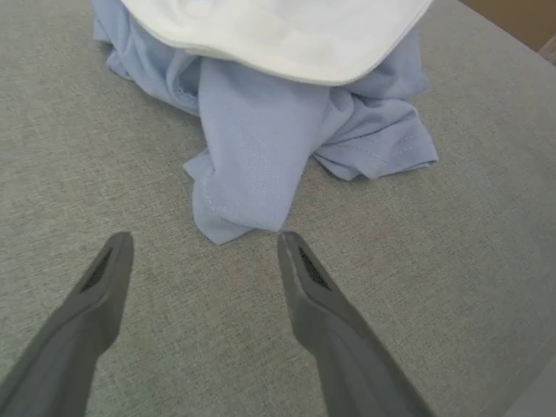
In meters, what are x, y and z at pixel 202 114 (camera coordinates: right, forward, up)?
(-0.034, 0.157, 0.042)

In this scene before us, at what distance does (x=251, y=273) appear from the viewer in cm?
17.0

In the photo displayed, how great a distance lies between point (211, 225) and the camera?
6.53 inches

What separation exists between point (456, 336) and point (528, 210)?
0.445ft

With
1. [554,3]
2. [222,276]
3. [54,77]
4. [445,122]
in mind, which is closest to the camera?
[222,276]

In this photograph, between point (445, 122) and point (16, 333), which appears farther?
point (445, 122)

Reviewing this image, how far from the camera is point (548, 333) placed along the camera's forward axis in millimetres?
244

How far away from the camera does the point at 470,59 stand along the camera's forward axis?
1.262 ft

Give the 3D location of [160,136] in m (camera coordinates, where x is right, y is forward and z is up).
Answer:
(-0.064, 0.188, 0.039)

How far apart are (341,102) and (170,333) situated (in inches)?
5.39

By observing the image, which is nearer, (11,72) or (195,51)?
(195,51)

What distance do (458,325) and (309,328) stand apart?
16.5 centimetres

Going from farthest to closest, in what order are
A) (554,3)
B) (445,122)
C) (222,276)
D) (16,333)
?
(554,3) → (445,122) → (222,276) → (16,333)

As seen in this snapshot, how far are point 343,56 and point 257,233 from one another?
0.291ft

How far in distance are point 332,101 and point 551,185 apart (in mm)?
237

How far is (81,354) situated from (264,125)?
0.118m

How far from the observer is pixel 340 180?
8.76 inches

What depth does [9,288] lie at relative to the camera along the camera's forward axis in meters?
0.123

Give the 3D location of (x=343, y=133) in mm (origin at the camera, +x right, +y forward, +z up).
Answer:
(35, 202, 41)

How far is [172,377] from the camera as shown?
0.136 m

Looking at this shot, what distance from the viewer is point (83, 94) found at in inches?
7.34

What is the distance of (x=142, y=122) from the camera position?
0.620 ft

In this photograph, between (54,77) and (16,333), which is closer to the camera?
(16,333)
